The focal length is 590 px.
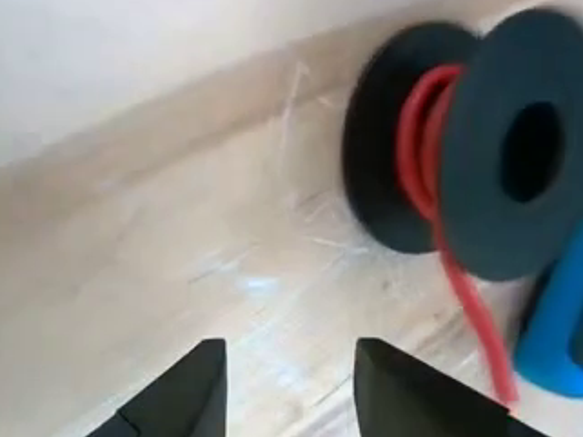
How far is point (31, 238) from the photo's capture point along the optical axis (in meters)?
0.110

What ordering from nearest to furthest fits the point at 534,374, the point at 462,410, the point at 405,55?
the point at 462,410, the point at 405,55, the point at 534,374

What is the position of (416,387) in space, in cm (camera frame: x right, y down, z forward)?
(1.7, 2.3, 8.0)

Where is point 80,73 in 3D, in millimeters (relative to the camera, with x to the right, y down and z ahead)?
(-40, -28, 110)

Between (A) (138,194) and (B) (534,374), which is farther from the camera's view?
(B) (534,374)

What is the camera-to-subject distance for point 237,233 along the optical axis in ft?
0.469

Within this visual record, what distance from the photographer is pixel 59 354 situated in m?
0.118

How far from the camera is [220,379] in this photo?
8.5cm

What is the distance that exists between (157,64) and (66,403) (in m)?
0.075

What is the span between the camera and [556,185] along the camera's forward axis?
0.161 metres

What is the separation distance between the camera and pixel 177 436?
2.52 inches

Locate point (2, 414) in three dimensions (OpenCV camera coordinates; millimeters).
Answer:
(-59, 40, 112)

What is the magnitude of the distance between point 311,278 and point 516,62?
0.072 metres

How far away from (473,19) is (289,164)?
7.9cm

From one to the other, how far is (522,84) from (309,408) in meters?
0.104

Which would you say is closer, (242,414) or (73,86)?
(73,86)

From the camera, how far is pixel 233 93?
134 millimetres

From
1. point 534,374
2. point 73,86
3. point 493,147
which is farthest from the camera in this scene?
point 534,374

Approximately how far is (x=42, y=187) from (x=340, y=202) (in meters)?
0.082

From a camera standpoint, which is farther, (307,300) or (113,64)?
(307,300)

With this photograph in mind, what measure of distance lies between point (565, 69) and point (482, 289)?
94mm

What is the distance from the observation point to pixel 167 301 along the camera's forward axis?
134 mm

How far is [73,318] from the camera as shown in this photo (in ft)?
0.389
